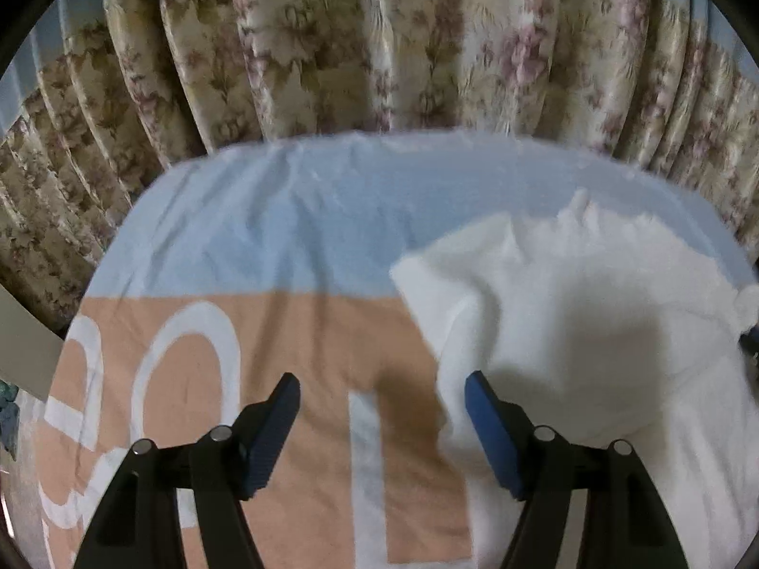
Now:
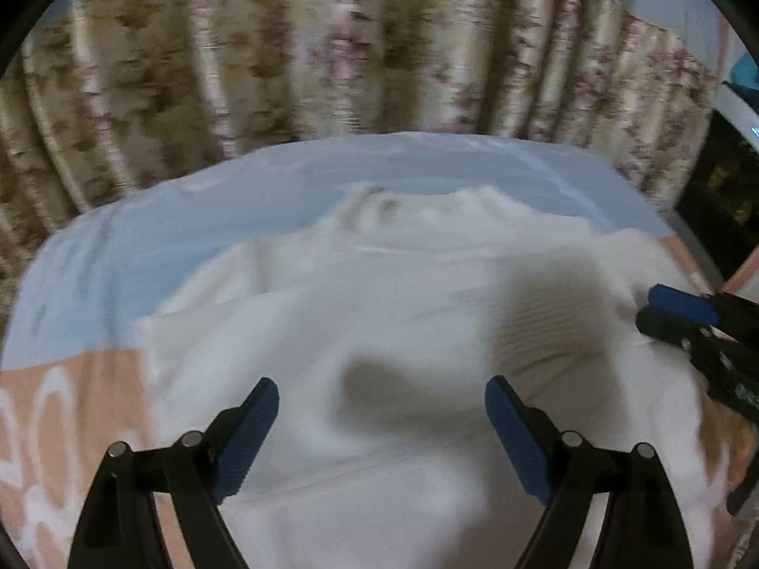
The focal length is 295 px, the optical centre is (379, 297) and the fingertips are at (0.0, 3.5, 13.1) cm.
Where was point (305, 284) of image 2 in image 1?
[564, 266]
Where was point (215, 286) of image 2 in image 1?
[480, 247]
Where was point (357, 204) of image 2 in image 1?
[583, 207]
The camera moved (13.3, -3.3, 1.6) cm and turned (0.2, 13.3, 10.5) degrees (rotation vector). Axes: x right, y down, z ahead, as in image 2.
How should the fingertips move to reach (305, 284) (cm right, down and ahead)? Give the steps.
Match in image 1: (564, 266)
Lens distortion: too large to triangulate
Estimated depth ≈ 19.4 cm
Right of the camera = (x - centre x) * depth / focal length = (305 - 379) * 19.4 / 295 = -4.9 cm
Down from the camera = (y - centre y) * depth / focal length = (284 - 297) * 19.4 / 295 = -0.9 cm
From the fingertips = (right, down, depth) - fingertips = (-4.9, -0.9, 19.4) - (0.0, 3.5, 13.1) = (-4.9, -4.4, 6.3) cm
If I closed now, would that point be between the fingertips? no
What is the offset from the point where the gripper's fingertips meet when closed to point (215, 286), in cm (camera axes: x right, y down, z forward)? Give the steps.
Match in image 1: (480, 247)
Lens distortion: too large to triangulate
Estimated depth ≈ 18.7 cm
Right of the camera ≈ -11.7 cm
Down from the camera ≈ -0.8 cm
From the fingertips = (right, down, depth) - fingertips = (-11.7, -0.8, 18.7) - (0.0, 3.5, 13.1) = (-11.7, -4.3, 5.6) cm
If I closed now, would that point be between the fingertips? no
